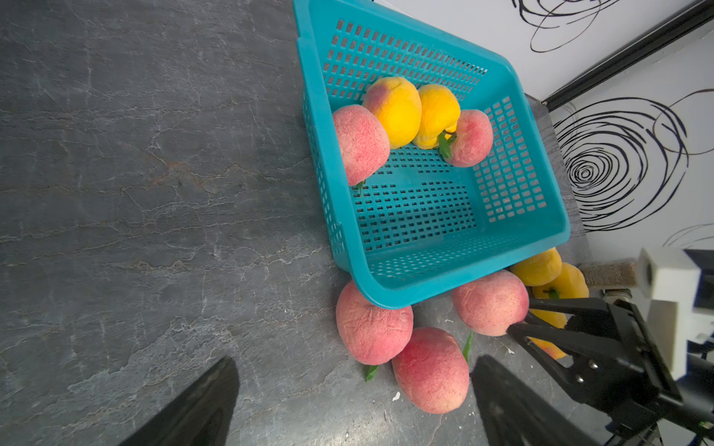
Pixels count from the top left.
- Gripper-view vertical move to the green leaf @ (x=370, y=374): Down.
- the green leaf @ (x=370, y=374) depth estimate: 25.9cm.
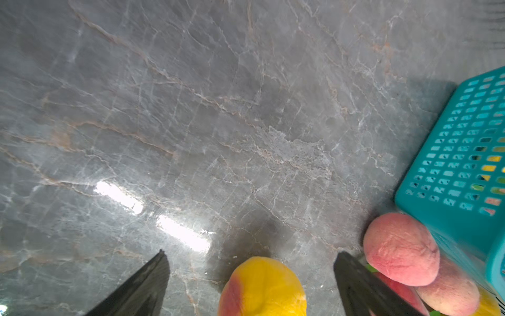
- the teal basket @ (x=451, y=191) depth estimate: 19.5cm.
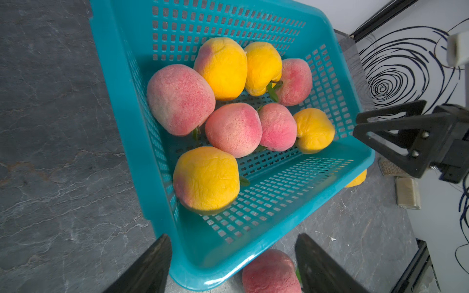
- the pink peach @ (x=179, y=93) depth estimate: 16.2cm.
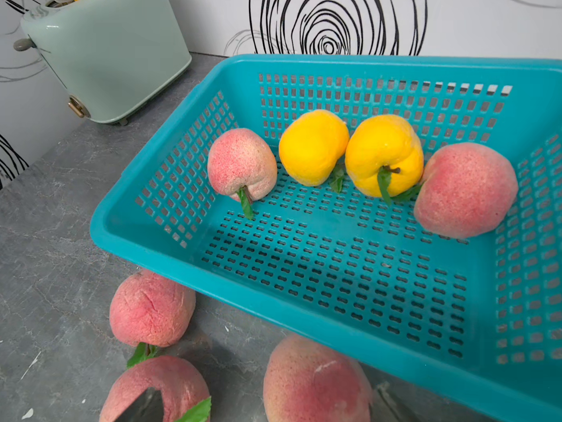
- the teal basket @ (x=512, y=318) depth estimate: 19.2cm.
